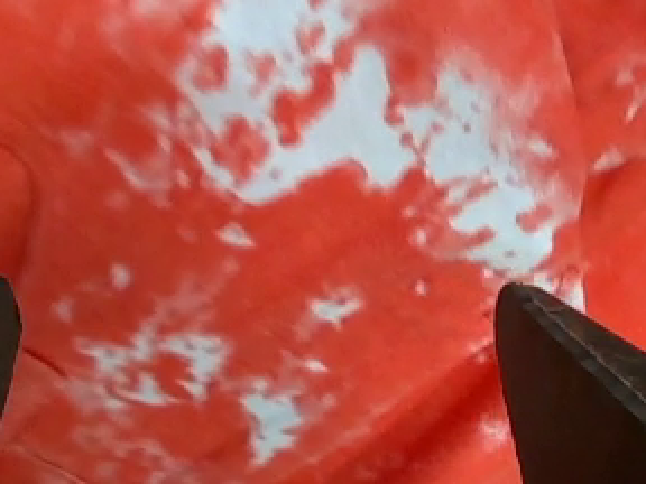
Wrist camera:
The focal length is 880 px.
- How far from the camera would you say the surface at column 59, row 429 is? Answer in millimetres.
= 232
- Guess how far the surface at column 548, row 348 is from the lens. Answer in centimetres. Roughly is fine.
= 12
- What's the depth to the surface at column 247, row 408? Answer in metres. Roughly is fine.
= 0.23
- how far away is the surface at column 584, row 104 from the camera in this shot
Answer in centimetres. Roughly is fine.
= 23
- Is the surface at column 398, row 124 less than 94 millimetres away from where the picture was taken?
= no
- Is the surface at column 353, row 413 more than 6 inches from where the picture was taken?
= yes
